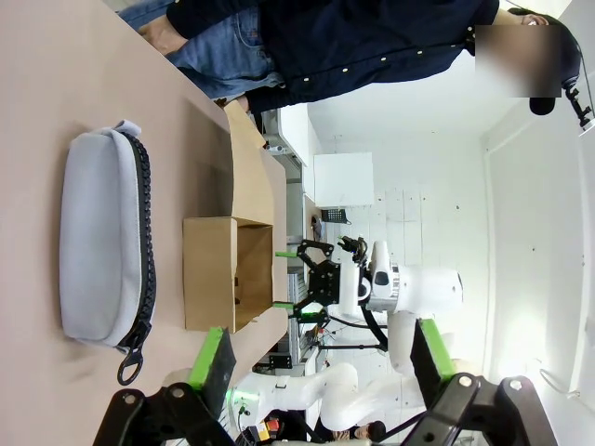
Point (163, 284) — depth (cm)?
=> 45.7 centimeters from the camera.
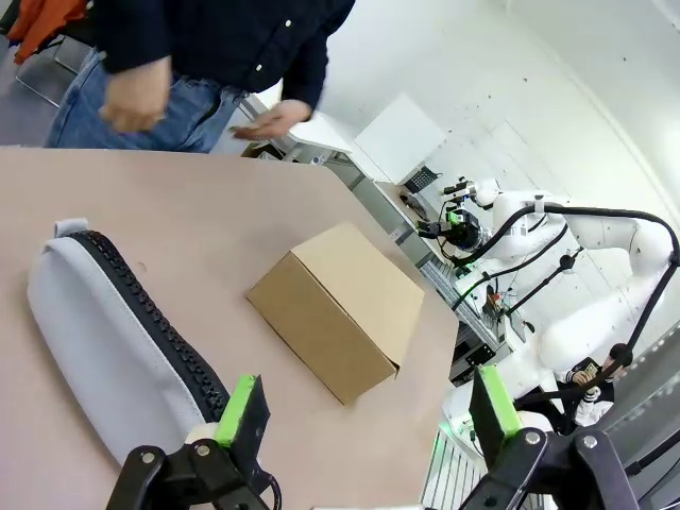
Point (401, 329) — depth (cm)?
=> 48.6 centimeters from the camera.
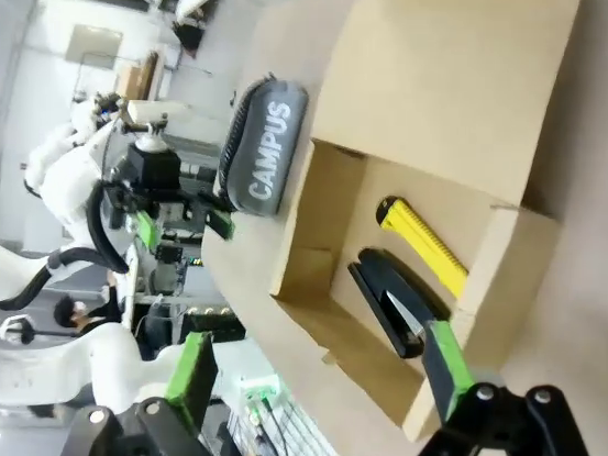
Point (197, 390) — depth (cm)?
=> 11.5 centimeters from the camera.
